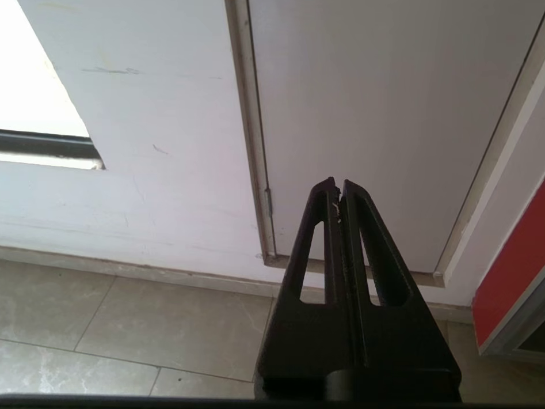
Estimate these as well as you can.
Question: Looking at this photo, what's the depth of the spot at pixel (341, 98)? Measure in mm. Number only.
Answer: 749

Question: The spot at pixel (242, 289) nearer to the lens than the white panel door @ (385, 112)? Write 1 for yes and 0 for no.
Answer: 0

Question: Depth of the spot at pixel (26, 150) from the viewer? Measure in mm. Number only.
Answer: 1075

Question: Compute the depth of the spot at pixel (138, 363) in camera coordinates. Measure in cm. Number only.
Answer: 116.4

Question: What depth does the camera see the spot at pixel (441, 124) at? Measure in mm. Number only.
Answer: 735

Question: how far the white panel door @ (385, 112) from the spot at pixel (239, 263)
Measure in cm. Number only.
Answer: 66.9

